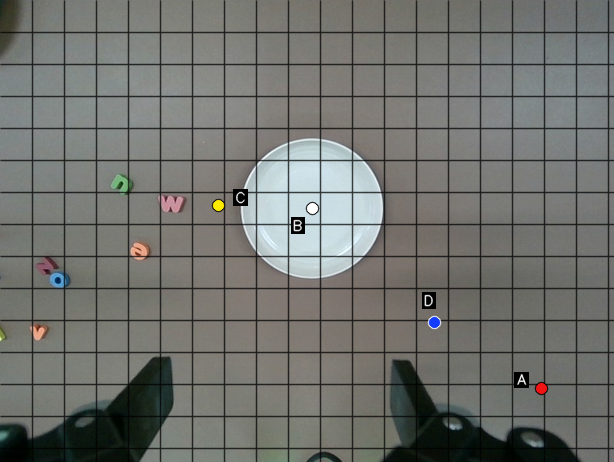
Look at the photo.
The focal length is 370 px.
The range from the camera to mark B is 543 mm.
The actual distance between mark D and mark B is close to 264 mm.
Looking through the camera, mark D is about 583 mm away.
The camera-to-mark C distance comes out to 550 mm.
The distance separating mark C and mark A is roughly 600 mm.
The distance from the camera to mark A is 604 mm.
